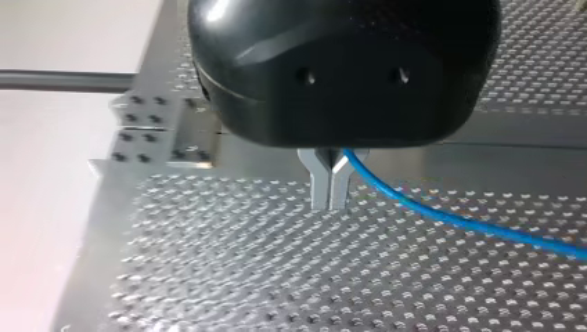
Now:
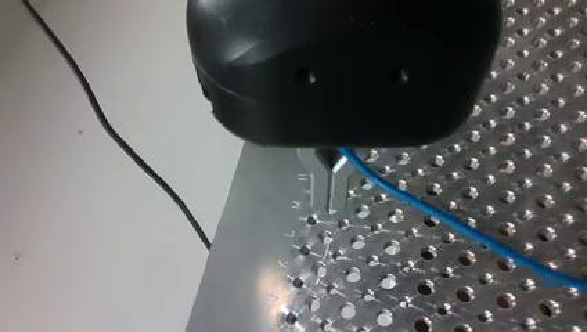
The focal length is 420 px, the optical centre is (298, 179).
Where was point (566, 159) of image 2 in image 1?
out of view
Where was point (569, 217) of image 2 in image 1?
out of view
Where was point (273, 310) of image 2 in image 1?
out of view
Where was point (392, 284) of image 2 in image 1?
out of view
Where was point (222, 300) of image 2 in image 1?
out of view
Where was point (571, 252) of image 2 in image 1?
out of view
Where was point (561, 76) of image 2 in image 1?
out of view
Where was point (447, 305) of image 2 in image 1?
out of view
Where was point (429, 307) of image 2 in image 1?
out of view
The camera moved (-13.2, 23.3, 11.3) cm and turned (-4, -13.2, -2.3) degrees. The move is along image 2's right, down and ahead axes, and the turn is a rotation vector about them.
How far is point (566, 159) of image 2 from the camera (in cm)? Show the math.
In image 1: out of view, so can't triangulate
Depth ≈ 24.7 cm
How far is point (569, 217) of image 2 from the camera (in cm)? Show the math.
In image 1: out of view, so can't triangulate
Depth ≈ 23.4 cm
